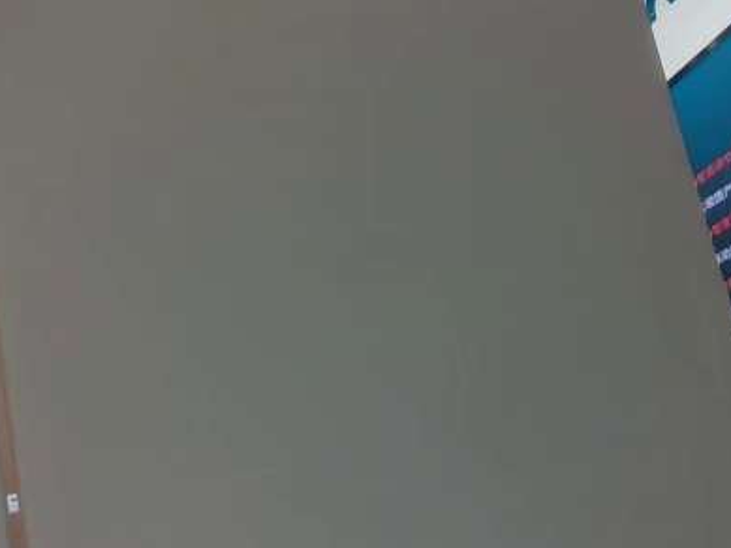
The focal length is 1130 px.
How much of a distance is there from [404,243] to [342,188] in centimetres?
4.2

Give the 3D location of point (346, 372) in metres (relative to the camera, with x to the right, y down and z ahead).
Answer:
(-0.009, 0.047, 0.545)

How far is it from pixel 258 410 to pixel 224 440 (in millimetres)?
22

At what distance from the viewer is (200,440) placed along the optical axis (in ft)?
1.657

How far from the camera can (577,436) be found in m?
0.586

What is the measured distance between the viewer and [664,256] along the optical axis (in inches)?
25.52

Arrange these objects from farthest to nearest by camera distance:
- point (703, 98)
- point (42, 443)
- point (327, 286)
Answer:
point (703, 98), point (327, 286), point (42, 443)

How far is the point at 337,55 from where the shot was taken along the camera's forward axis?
60.2 centimetres

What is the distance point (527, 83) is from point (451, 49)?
0.049 meters

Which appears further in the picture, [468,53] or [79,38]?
[468,53]

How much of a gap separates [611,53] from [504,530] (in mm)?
300

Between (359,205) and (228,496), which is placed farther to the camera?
(359,205)

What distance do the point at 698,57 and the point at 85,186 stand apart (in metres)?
5.682

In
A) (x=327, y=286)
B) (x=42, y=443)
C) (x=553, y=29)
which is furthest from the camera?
(x=553, y=29)

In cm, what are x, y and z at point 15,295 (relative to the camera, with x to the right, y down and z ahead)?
(-14.8, 0.9, 49.5)

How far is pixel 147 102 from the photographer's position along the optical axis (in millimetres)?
550

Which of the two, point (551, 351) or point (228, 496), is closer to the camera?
point (228, 496)

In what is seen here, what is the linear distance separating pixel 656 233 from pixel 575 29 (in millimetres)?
132

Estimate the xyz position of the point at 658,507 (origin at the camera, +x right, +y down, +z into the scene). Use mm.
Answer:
(154, 123, 591)

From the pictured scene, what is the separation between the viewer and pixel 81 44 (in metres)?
0.546

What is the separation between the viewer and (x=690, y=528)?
595mm

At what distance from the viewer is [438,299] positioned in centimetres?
57.9

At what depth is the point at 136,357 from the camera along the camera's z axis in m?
0.507
